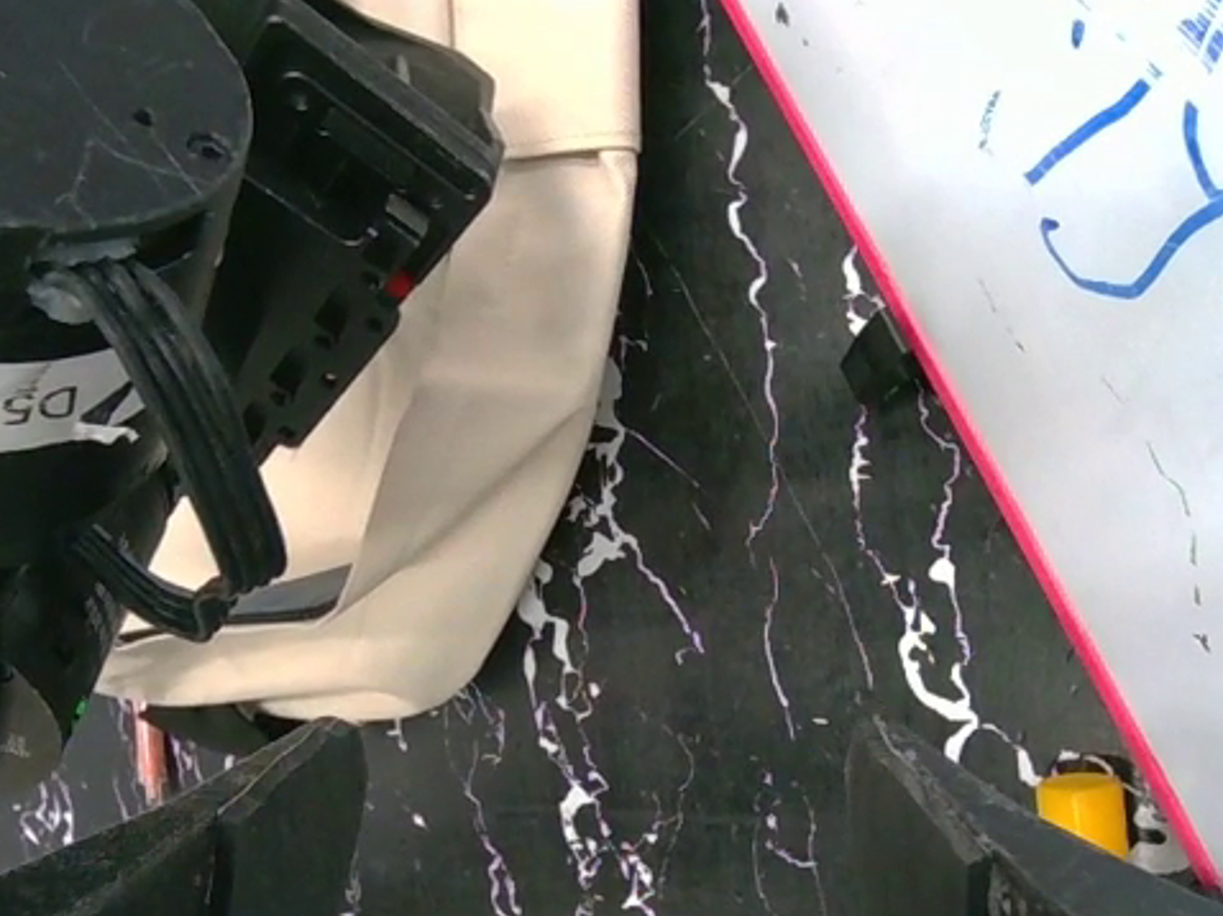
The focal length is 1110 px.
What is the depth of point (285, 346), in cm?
22.9
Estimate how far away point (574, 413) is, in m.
0.319
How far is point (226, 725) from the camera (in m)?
0.449
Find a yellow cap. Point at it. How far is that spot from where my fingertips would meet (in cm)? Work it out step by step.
Where the fingertips would meet: at (598, 747), depth: about 14.9 cm
Yellow cap: at (1080, 797), depth: about 27.9 cm
Forward = object depth - fingertip depth = 27.9 - 14.9 = 13.0 cm
Right of the fingertips: about 11.5 cm
Down from the fingertips: about 2.8 cm
Straight-line distance = sqrt(forward^2 + right^2 + down^2) = sqrt(13.0^2 + 11.5^2 + 2.8^2) = 17.6 cm
